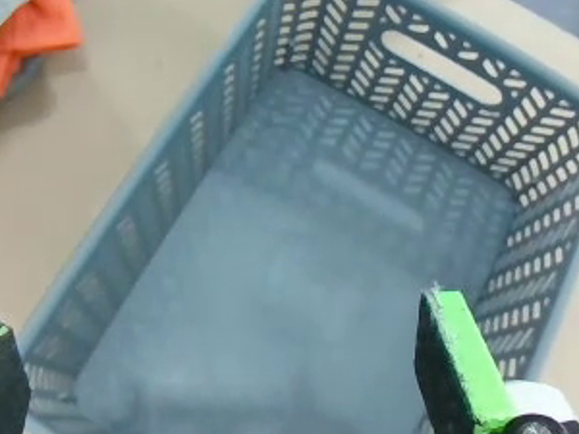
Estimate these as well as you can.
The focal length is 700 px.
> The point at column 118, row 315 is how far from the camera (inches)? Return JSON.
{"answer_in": 16.9}
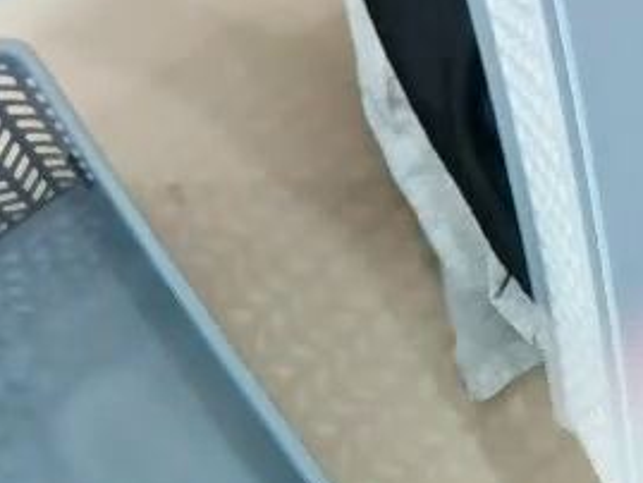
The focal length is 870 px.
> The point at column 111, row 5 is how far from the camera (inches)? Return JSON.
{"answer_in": 19.5}
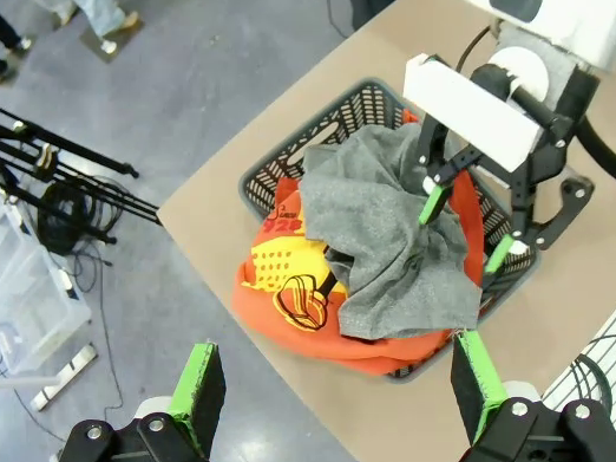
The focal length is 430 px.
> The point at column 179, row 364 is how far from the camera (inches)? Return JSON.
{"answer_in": 60.4}
